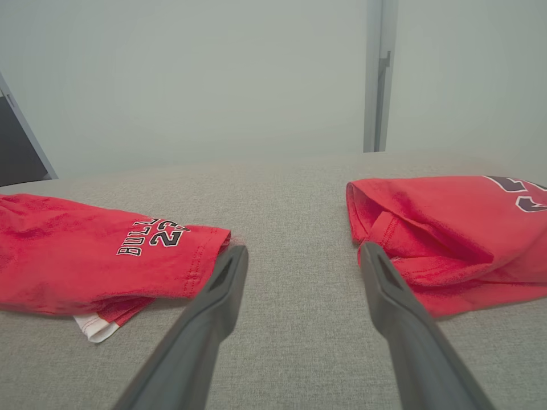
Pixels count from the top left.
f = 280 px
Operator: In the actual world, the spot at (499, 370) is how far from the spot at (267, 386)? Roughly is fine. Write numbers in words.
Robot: one hundred fifty-three millimetres
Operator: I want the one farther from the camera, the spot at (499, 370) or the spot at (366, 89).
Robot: the spot at (366, 89)
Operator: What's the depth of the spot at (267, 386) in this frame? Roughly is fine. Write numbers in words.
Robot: one hundred seventy-eight millimetres
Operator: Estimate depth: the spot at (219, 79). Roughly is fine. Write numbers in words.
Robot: seven hundred fifty-four millimetres
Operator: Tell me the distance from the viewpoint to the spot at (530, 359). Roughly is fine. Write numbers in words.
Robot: one hundred sixty millimetres
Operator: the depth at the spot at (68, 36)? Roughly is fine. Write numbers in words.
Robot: seven hundred forty millimetres
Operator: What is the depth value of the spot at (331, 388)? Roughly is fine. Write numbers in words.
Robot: one hundred seventy millimetres
